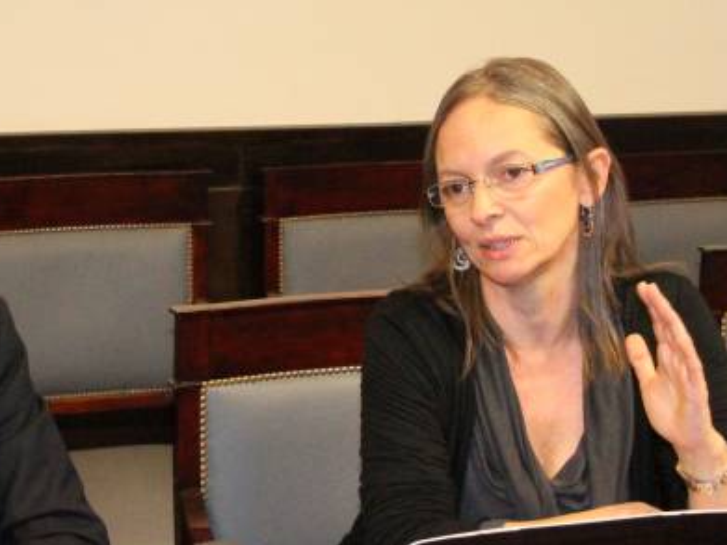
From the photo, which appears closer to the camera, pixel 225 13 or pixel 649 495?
pixel 649 495

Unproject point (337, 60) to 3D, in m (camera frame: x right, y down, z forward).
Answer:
(-0.07, -0.55, 4.26)

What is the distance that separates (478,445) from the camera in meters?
2.30

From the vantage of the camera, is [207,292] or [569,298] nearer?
[569,298]

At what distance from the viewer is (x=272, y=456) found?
2.55 meters

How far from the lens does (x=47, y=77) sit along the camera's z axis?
13.1 feet

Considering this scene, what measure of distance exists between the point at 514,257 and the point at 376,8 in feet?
7.06

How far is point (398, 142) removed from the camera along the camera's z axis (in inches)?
171

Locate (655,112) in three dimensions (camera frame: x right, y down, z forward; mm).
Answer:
(798, -439, 4585)

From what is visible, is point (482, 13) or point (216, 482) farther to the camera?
point (482, 13)

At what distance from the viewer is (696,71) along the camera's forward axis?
15.2 feet

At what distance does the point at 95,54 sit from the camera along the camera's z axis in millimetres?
4030

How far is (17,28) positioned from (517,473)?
2175mm

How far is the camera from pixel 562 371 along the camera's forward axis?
236 centimetres

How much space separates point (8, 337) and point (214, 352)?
1.16 feet

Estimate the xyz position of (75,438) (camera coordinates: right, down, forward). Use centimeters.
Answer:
(-71, 41, 399)

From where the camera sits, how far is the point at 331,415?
2.60 m

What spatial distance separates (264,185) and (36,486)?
5.96 ft

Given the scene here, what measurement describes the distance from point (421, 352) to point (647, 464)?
1.14 ft

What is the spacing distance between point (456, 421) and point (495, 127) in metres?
0.41

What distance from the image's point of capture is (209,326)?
250cm
